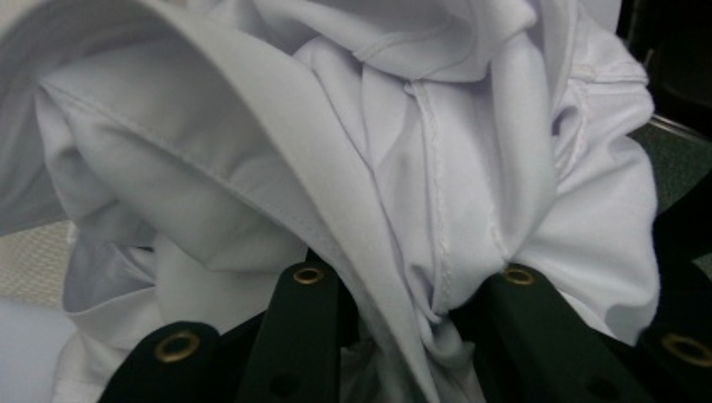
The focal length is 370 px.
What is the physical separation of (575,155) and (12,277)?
295 millimetres

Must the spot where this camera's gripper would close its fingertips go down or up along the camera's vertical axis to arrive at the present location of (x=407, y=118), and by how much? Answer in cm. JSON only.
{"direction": "up", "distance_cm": 2.8}

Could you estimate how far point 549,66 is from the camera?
0.09m

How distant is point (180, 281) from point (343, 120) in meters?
0.08

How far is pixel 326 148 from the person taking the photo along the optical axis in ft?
0.28

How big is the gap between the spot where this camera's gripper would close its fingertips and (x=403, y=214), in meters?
0.03

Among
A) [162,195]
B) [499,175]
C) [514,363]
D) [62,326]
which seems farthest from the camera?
[62,326]

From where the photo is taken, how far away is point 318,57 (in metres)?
0.10

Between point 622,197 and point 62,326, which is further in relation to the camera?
point 62,326

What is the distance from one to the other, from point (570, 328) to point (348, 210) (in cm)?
4.6

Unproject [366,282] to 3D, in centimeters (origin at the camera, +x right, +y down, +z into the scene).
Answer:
(0.2, 1.7, 7.4)

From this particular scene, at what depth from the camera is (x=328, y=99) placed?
95 mm

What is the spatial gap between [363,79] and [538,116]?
0.139ft

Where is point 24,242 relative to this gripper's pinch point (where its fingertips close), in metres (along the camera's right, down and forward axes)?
(-0.214, 0.018, 0.109)

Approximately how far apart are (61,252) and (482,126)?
0.26 metres

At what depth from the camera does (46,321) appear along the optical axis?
212 millimetres

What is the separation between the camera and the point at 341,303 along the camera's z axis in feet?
0.24

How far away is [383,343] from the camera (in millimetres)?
76

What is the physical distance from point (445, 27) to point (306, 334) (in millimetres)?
76

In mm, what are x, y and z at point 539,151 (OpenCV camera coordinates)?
(40, -11, 79)

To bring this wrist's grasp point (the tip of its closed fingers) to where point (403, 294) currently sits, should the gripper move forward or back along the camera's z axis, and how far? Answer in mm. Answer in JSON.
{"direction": "back", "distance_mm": 35}

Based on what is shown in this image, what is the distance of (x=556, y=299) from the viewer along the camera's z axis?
0.221 ft

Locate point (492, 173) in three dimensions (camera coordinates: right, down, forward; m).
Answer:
(0.031, -0.006, 0.083)

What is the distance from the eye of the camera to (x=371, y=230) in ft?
0.27

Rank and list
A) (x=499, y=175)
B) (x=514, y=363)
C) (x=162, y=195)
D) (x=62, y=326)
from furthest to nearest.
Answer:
(x=62, y=326)
(x=162, y=195)
(x=499, y=175)
(x=514, y=363)

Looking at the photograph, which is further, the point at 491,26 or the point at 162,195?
the point at 162,195

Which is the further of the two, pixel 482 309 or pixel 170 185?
pixel 170 185
